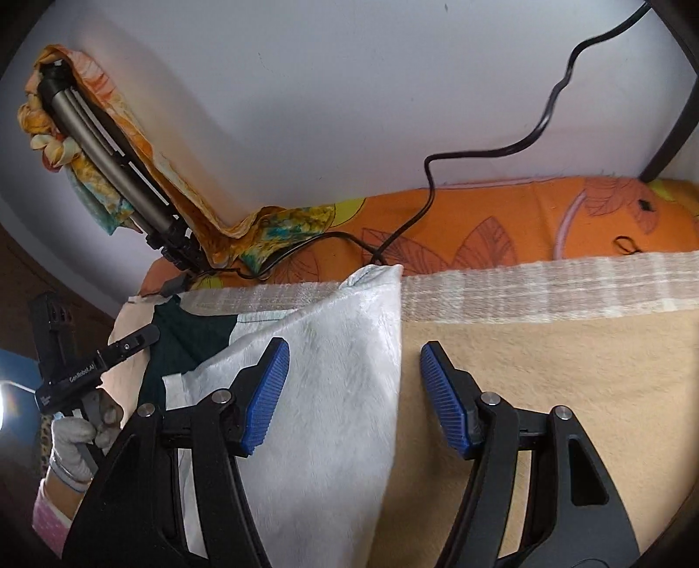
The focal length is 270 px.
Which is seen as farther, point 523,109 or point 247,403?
point 523,109

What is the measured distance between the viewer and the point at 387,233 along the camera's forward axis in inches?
5.85

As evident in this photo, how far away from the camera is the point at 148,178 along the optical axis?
17.2 cm

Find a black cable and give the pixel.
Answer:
(481, 153)

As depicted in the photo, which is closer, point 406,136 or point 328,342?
point 328,342

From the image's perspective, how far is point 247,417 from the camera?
6.7 cm

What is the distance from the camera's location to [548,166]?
0.402 ft

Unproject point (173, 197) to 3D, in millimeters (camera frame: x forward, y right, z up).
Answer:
(188, -153, 70)

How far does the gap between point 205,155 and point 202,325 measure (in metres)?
0.142

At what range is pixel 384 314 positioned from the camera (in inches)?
4.28

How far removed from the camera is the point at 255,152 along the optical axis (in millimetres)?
182

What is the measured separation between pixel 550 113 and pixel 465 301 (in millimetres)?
121

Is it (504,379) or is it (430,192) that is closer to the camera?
(504,379)

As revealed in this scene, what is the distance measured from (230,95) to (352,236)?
0.435 feet

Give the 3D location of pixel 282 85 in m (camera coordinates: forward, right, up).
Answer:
(0.129, -0.041, 0.119)

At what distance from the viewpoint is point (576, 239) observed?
9.3cm

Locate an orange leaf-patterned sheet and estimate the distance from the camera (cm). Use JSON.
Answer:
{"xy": [502, 226], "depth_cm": 11.8}

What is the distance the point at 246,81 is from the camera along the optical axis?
0.421 ft

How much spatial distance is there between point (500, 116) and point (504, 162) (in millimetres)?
32
